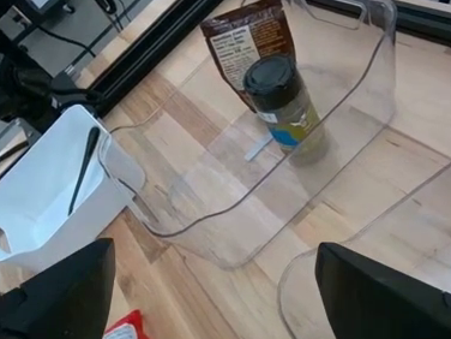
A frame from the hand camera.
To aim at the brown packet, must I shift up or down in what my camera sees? Nudge it up.
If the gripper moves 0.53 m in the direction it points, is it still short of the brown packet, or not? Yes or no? no
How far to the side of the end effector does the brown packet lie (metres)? 0.050 m to the right, more or less.
